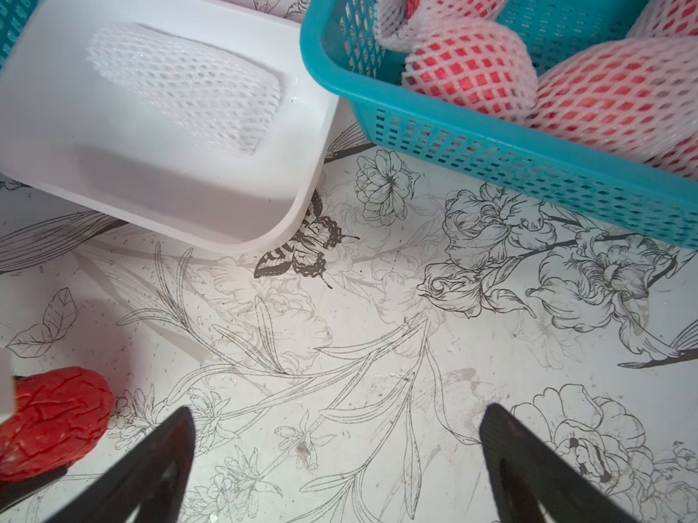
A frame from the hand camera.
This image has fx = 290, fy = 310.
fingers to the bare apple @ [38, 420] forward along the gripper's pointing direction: 53 millimetres
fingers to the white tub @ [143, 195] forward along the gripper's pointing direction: 194 millimetres
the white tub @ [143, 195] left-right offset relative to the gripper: 174 millimetres left
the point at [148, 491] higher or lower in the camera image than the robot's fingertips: lower
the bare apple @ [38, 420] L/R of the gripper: left
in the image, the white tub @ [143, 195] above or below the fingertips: above
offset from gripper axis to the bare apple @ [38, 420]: 180 millimetres left; 73 millimetres down
